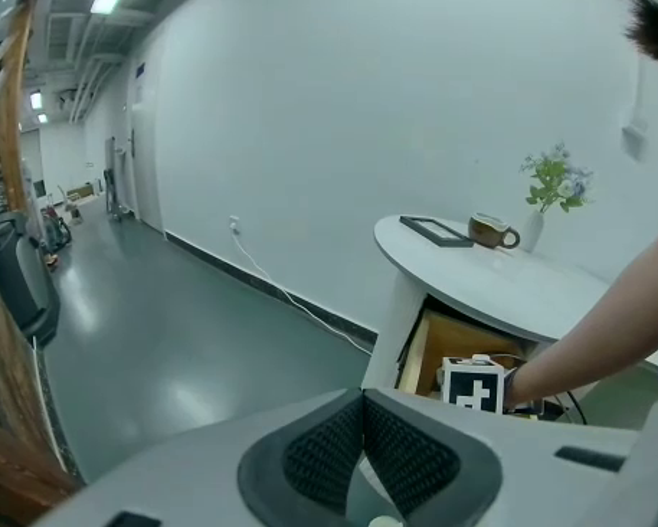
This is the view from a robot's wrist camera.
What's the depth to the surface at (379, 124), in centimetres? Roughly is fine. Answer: 73 centimetres
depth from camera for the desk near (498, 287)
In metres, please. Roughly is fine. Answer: 0.28 metres
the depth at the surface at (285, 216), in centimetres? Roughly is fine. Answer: 112 centimetres
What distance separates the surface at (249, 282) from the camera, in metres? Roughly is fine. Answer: 1.47 metres
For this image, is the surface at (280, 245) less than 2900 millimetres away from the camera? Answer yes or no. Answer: yes
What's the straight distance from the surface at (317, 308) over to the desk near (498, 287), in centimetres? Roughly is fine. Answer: 102 centimetres
